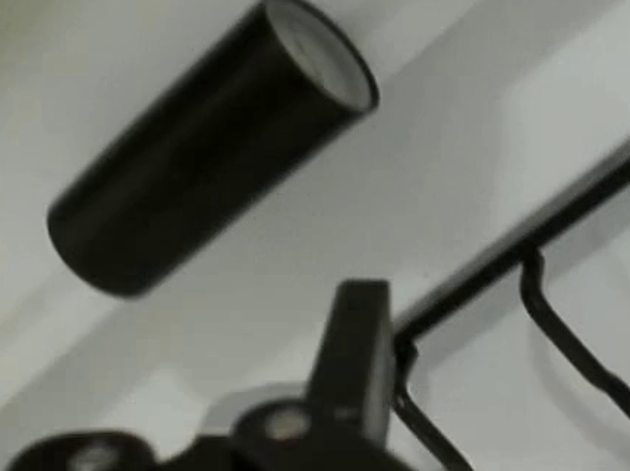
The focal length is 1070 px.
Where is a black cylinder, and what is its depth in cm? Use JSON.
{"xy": [279, 89], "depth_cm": 26.8}
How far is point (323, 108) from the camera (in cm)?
26.9
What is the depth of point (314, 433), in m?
0.113
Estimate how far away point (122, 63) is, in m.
0.308
